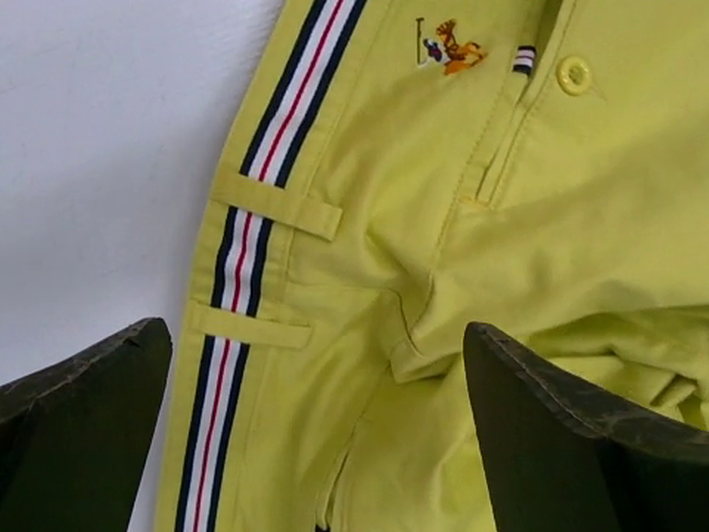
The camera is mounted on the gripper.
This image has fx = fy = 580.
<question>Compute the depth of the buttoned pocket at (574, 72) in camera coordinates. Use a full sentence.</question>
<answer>The buttoned pocket at (574, 72) is at a depth of 240 millimeters.</answer>
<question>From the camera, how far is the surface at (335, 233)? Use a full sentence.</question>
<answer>The depth of the surface at (335, 233) is 224 millimeters.</answer>
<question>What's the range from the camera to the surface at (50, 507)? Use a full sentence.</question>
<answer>The surface at (50, 507) sits 89 millimeters from the camera.</answer>
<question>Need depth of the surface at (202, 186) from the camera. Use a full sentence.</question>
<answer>The distance between the lens and the surface at (202, 186) is 249 millimeters.</answer>
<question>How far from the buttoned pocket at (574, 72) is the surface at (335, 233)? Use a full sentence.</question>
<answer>The buttoned pocket at (574, 72) lies at a distance from the surface at (335, 233) of about 119 millimeters.</answer>
